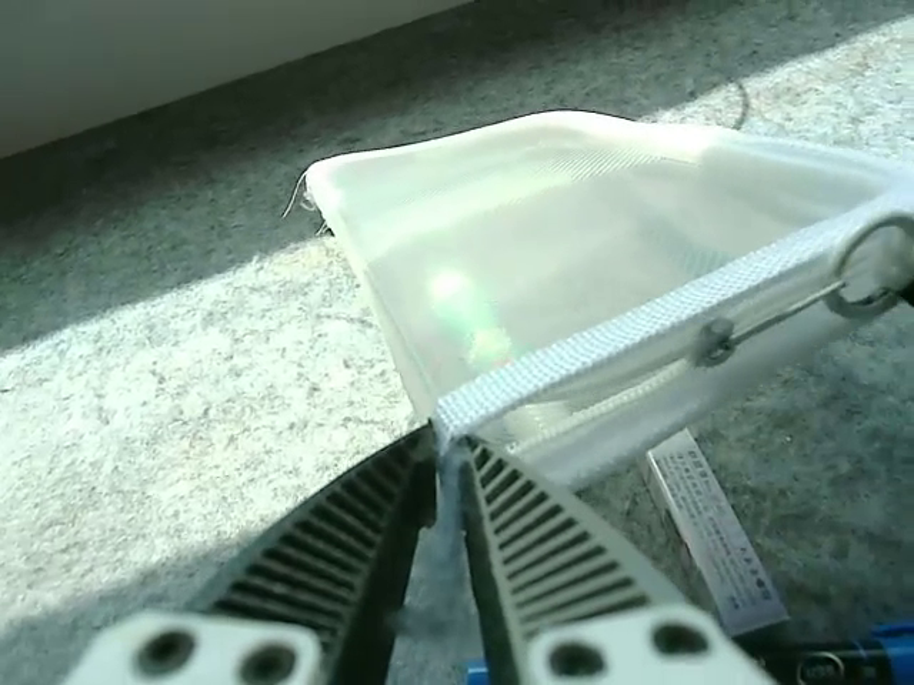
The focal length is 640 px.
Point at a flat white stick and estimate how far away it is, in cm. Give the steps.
Location: (707, 530)
Endpoints: (688, 549), (738, 522)
Size in pixels = √((738 − 688)² + (549 − 522)²) = 57 px
Physical size ≈ 1.7 cm
Depth = focal length × physical size / size in pixels = 640 × 1.7 / 57 = 19.1 cm
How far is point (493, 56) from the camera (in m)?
0.400
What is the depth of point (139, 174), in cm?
36.9
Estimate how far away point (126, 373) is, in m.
0.267
